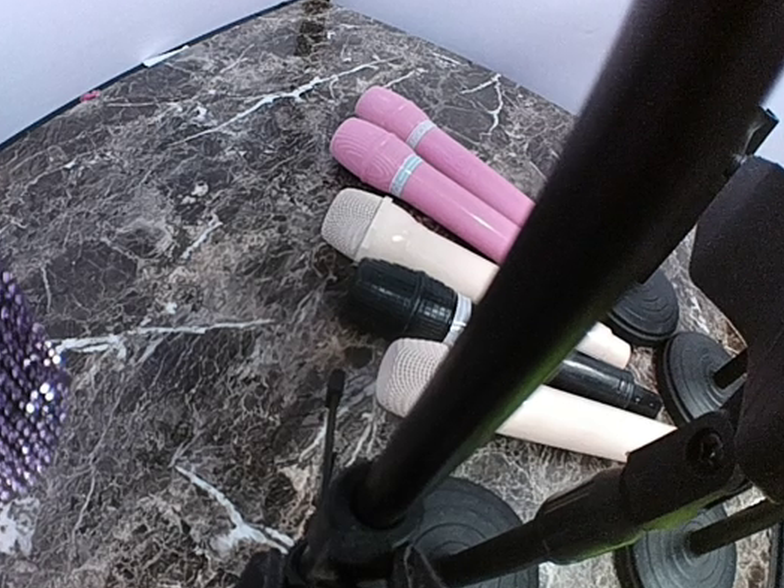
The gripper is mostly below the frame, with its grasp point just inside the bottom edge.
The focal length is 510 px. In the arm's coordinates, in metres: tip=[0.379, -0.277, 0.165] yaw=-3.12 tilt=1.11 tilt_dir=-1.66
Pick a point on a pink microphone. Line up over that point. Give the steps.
Pink microphone: pixel (379, 106)
Spot straight below the gripper: (338, 571)
Offset right in the image ~ 0.066 m
Offset up in the image ~ 0.376 m
Image right, in the arm's axes = (cos(yaw), sin(yaw)) = (cos(-3.12), sin(-3.12)) = (-1.000, -0.022)
Image up, in the arm's axes = (-sin(yaw), cos(yaw)) = (0.022, -1.000)
Move = offset right * image right + offset up * image up = 0.066 * (-1.000, -0.022) + 0.376 * (0.022, -1.000) = (-0.058, -0.377) m
New position = tip + move = (0.379, -0.277) + (-0.058, -0.377) = (0.321, -0.654) m
Length of the move = sqrt((-0.058)**2 + (-0.377)**2) = 0.381 m
Lined up to begin with (within 0.02 m)? 0.381 >= 0.02, so no
